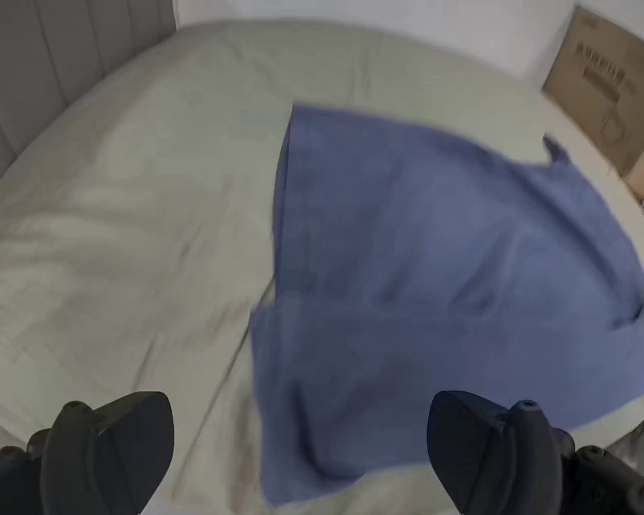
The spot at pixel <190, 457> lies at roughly 0.123 meters from the camera.
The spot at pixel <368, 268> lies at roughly 0.216 meters from the camera.
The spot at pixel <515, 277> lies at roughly 0.239 meters from the camera.
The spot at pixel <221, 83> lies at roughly 0.378 meters from the camera.
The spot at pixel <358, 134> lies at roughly 0.315 meters from the camera.
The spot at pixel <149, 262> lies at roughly 0.191 meters from the camera.
